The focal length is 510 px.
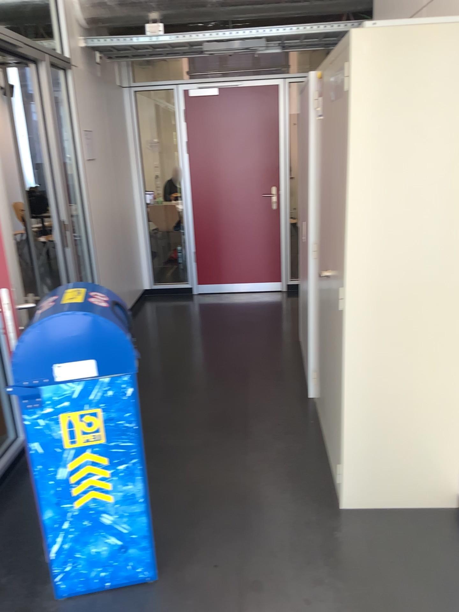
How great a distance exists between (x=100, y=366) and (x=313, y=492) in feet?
4.11

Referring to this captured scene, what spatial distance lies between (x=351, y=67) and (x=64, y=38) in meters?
2.47

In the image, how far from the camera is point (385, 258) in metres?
1.91

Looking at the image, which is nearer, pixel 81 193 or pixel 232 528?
pixel 232 528

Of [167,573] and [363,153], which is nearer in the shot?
[363,153]

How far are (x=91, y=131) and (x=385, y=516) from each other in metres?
3.41

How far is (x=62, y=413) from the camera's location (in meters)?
1.65

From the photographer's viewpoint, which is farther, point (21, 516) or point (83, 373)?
point (21, 516)

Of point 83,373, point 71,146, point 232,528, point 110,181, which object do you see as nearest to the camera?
point 83,373

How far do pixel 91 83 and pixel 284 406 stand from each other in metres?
2.94

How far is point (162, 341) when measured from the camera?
13.8 ft

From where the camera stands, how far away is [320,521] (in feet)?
7.10

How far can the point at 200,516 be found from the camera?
87.4 inches

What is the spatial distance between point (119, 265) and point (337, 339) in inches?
128

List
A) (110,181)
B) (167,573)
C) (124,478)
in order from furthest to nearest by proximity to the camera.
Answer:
(110,181) > (167,573) > (124,478)

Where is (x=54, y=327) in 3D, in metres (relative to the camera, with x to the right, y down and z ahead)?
(-0.54, 0.07, 1.57)

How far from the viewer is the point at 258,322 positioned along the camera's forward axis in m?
4.57

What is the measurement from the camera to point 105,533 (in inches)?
71.2

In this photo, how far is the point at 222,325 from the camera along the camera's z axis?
455 centimetres

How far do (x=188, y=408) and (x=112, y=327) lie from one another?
1632 mm

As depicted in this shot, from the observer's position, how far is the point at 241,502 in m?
2.30

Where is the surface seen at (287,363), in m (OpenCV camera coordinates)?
(0.41, 0.43, 3.73)

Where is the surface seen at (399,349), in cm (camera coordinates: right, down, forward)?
(67, 18, 202)
